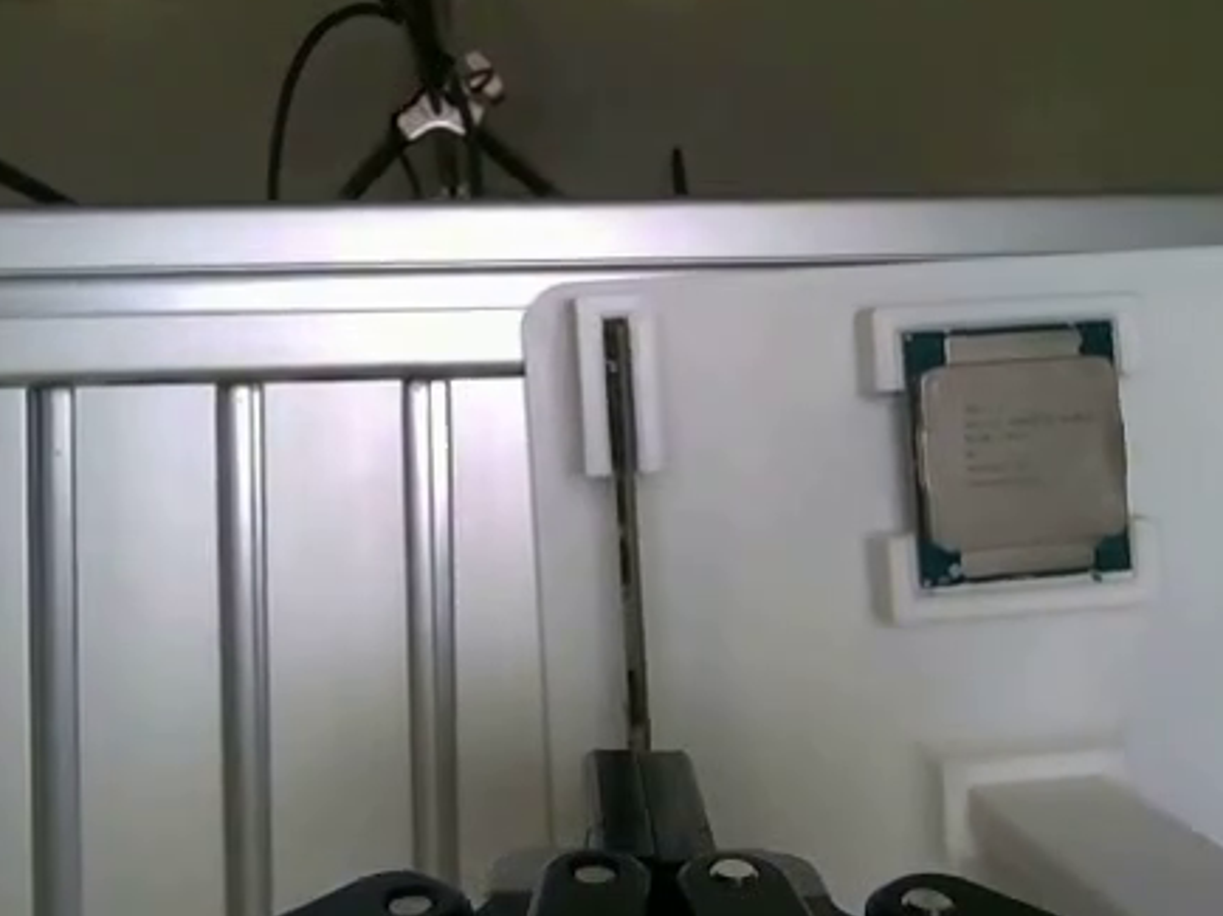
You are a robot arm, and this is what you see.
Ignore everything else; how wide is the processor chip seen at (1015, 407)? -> 4.3 centimeters
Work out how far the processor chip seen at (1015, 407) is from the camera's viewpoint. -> 22.2 centimeters
